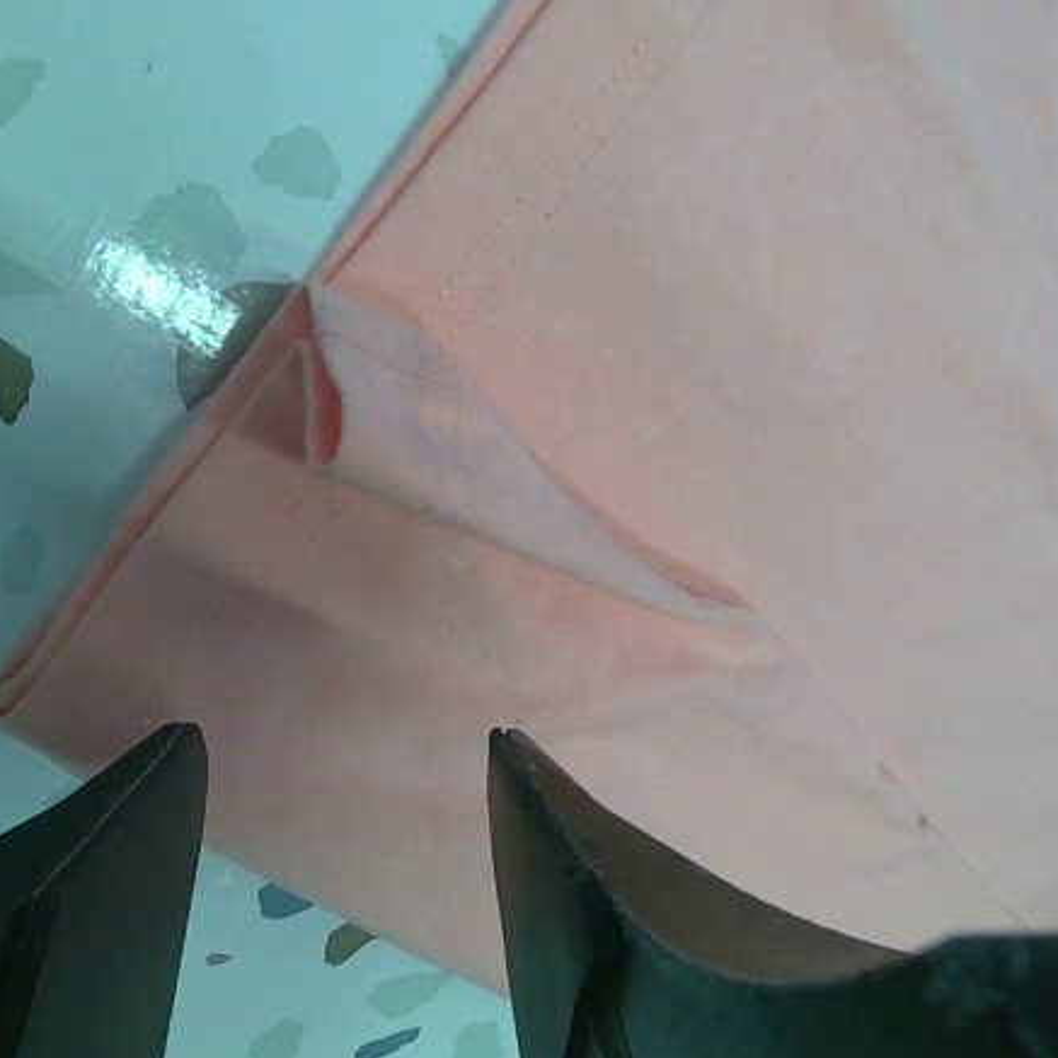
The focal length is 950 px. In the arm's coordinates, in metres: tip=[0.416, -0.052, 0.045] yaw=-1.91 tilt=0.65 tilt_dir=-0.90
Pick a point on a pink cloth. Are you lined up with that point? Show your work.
Pink cloth: pixel (696, 437)
Spot straight below the gripper: (281, 666)
Offset right in the image ≈ 0.092 m
Offset up in the image ≈ 0.040 m
Image right, in the arm's axes = (cos(yaw), sin(yaw)) = (cos(-1.91), sin(-1.91)) = (-0.333, -0.943)
Image up, in the arm's axes = (-sin(yaw), cos(yaw)) = (0.943, -0.333)
Move = offset right × image right + offset up × image up = 0.092 × (-0.333, -0.943) + 0.040 × (0.943, -0.333) = (0.007, -0.100) m
New position = tip + move = (0.416, -0.052) + (0.007, -0.100) = (0.423, -0.152) m
Distance to move = √(0.007² + (-0.100)²) = 0.100 m
Lined up (within 0.02 m)? 0.100 ≥ 0.02, so no
